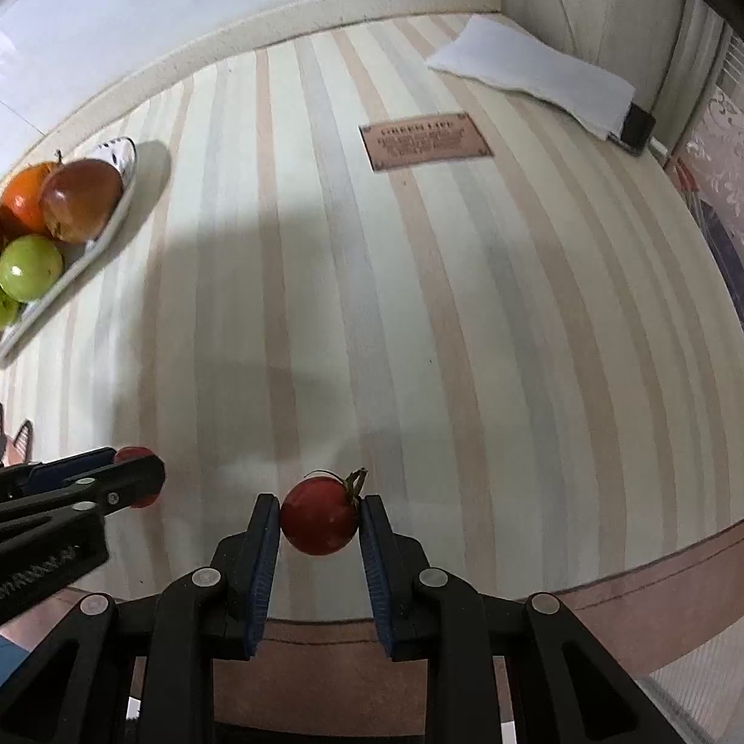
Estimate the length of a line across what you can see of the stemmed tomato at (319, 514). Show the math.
Real size ≈ 2.8 cm
Edge pixels: (313, 555), (327, 471)
Apparent size = √((327 − 313)² + (555 − 471)²) = 85 px
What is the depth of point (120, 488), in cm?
11.0
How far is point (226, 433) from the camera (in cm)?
18.3
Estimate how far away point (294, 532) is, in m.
0.11
